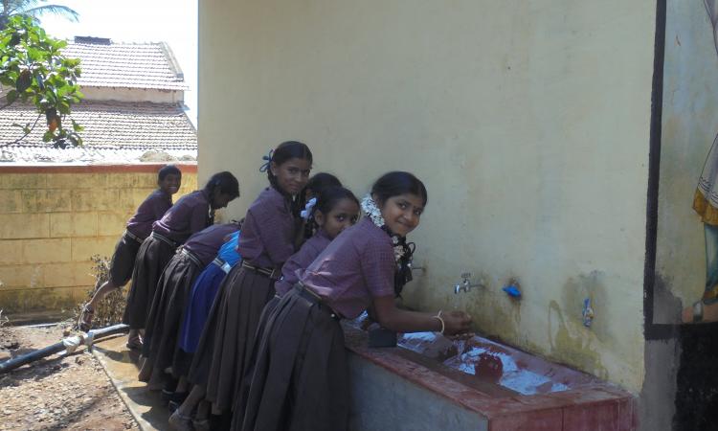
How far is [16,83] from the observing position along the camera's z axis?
6203 mm

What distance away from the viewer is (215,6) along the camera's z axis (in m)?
7.50

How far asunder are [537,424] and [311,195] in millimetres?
2086

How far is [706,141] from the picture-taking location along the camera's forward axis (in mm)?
2955

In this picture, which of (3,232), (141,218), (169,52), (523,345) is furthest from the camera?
(169,52)

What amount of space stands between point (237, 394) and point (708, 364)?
2180 millimetres

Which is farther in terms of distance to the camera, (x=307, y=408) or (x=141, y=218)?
(x=141, y=218)

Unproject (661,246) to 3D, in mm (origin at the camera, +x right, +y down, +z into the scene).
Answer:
(1125, 116, 2885)

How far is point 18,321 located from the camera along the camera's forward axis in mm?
8305

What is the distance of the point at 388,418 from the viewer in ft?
10.5

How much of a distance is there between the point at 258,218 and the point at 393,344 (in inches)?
38.8

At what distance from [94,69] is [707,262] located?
16.9m

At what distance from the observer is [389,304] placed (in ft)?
10.3

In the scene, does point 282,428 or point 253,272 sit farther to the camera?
point 253,272

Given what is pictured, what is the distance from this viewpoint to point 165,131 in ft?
50.9

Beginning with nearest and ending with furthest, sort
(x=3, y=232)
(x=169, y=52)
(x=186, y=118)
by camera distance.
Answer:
(x=3, y=232) < (x=186, y=118) < (x=169, y=52)

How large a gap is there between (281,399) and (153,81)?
15331 millimetres

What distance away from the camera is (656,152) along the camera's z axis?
2.83 metres

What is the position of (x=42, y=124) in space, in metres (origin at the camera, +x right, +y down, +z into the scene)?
(-5.87, -1.70, 14.42)

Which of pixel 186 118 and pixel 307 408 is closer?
pixel 307 408

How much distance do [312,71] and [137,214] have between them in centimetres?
228

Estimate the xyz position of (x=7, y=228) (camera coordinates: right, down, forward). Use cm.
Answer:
(-385, 14, 851)

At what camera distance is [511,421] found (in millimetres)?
2561
